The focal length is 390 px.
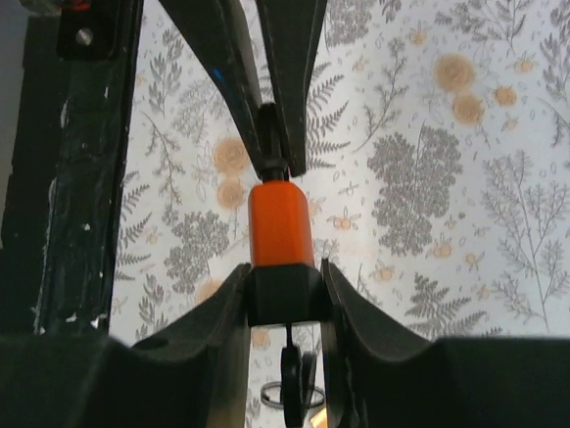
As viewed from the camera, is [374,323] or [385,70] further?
[385,70]

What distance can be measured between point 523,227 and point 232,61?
0.340 metres

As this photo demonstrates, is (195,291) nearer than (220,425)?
No

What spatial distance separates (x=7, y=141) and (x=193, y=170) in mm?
219

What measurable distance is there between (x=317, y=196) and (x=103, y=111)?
0.834ft

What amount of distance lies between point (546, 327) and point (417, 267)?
0.123m

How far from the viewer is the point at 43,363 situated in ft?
0.108

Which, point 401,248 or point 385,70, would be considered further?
point 385,70

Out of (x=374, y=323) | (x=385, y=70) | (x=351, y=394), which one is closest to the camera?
(x=351, y=394)

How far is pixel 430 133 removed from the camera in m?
0.376

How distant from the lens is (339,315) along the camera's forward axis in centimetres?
9.2

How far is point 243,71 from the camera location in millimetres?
118

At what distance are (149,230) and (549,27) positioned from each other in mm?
451

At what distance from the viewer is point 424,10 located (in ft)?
1.306

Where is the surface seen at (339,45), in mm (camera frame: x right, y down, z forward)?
(57, -176, 402)

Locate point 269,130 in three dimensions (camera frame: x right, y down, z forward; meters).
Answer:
(-0.005, -0.029, 0.135)

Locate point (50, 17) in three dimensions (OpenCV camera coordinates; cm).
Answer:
(-27.2, -22.8, 45.1)

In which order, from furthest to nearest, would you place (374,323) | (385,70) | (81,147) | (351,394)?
1. (81,147)
2. (385,70)
3. (374,323)
4. (351,394)

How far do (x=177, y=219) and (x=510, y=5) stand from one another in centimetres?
40.3

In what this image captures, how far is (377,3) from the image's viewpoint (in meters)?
0.405

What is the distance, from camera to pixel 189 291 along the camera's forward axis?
378mm

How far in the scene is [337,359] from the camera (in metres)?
0.085

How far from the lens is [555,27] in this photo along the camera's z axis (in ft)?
1.243
